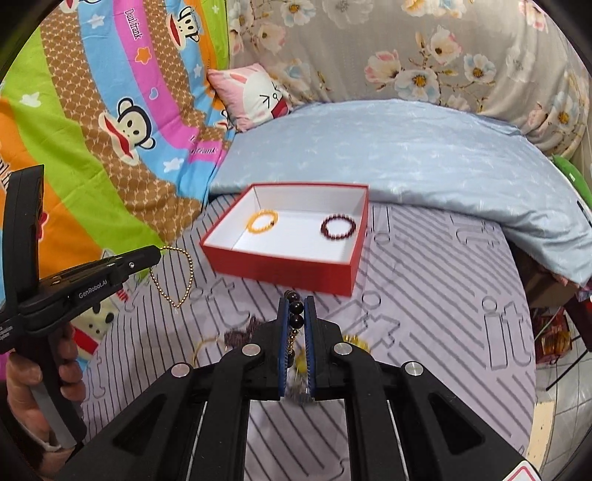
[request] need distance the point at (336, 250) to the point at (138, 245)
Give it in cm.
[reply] 40.4
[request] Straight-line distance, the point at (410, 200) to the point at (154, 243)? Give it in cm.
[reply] 55.4
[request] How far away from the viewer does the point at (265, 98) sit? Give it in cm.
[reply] 87.8
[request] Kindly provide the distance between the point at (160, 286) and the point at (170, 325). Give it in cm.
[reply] 9.8
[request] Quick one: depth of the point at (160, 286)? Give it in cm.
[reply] 36.6
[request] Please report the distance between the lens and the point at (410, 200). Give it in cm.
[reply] 39.0
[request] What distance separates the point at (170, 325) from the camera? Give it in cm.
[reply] 30.2
